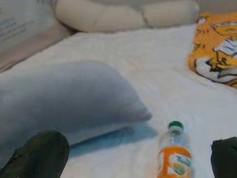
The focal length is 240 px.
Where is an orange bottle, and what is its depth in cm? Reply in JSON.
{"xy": [175, 173], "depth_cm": 32.9}
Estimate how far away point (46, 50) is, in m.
1.117
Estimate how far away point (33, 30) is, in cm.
113.9
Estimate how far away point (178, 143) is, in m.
0.390
